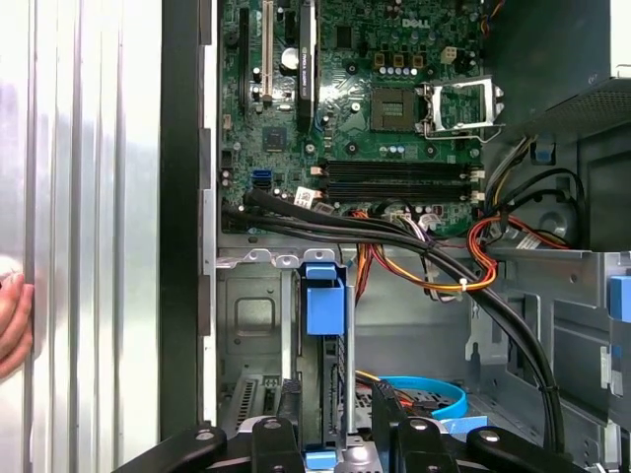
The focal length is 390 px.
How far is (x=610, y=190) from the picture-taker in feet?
1.144

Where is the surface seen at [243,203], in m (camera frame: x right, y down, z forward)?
(-0.065, -0.034, 0.350)

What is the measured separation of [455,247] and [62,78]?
1.304 feet

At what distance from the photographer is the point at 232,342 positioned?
0.365 metres

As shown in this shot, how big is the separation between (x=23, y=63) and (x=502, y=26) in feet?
1.436

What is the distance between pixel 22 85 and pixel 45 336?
233mm

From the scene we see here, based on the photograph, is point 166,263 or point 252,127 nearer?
point 166,263

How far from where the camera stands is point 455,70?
0.368 meters

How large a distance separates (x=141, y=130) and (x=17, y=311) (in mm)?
195

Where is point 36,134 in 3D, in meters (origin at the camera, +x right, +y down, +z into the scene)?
(-0.257, -0.098, 0.355)

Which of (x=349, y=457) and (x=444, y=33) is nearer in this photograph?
(x=349, y=457)

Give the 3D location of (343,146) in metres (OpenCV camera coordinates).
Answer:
(0.026, -0.088, 0.362)

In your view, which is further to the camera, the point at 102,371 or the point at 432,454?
the point at 102,371

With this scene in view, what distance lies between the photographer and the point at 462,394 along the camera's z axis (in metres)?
0.221

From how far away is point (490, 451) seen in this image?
0.323ft

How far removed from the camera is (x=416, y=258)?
0.384m

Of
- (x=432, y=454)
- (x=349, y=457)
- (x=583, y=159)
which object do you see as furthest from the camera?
(x=583, y=159)

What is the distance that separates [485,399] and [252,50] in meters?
0.384

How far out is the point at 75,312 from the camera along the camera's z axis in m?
0.358

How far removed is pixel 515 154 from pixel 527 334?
0.178 m

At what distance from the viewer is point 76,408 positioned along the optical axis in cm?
36.0

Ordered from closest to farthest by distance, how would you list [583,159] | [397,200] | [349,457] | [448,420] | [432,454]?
[432,454] < [448,420] < [349,457] < [397,200] < [583,159]

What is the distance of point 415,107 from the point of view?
367 mm
